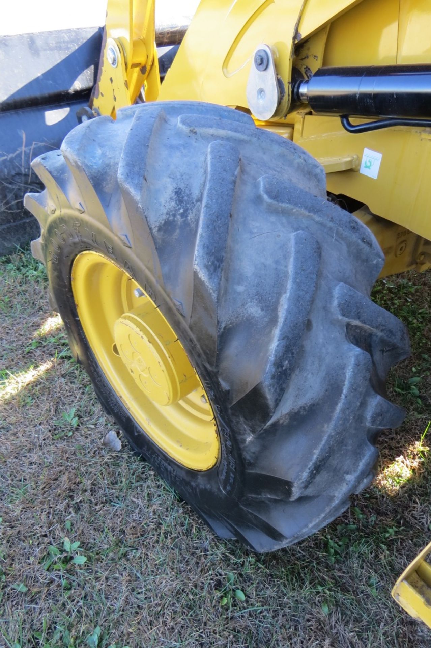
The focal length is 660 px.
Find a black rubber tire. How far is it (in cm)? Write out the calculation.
Position in the image: (235, 302)
Endpoints: (125, 108), (345, 507)
Apparent size = sqrt((345 - 125)^2 + (507 - 108)^2) = 456 px
Real size: about 95.0 cm
Depth = focal length * real size / apparent size = 660 * 95.0 / 456 = 137.5 cm
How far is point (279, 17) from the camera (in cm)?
157.2
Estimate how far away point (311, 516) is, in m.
1.487
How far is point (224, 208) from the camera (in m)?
1.311
